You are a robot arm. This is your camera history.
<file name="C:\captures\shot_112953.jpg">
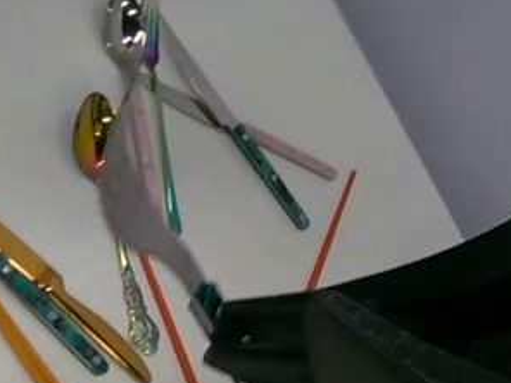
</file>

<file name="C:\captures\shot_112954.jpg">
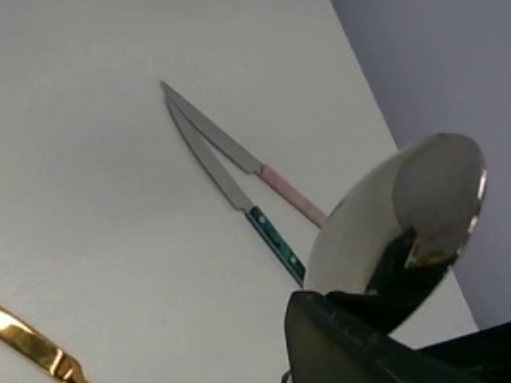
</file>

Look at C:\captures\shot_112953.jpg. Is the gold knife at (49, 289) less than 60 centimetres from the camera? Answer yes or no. Yes.
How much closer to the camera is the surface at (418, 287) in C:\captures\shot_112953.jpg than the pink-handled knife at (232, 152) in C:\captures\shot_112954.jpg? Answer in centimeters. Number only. 35.8
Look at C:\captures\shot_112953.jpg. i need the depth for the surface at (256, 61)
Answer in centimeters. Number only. 67.2
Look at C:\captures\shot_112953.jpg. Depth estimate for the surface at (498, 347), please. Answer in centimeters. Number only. 20.0
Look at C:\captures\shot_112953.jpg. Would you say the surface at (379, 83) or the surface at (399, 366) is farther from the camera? surface at (379, 83)
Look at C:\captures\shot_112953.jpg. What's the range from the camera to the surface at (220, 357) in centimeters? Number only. 24.3
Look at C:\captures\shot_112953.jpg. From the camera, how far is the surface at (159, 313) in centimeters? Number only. 51.7
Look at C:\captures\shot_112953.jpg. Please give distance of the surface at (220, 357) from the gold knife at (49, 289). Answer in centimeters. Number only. 25.3
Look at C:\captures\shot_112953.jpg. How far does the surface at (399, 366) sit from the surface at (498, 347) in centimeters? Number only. 11.1
